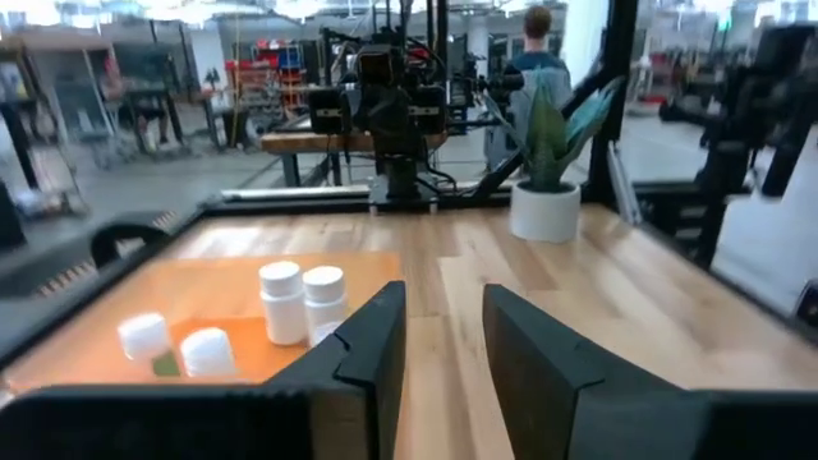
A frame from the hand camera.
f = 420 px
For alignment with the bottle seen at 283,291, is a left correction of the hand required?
Yes.
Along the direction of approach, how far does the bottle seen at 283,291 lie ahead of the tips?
About 241 millimetres.
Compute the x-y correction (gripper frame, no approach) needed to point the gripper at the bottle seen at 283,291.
129 millimetres to the left and 124 millimetres down.
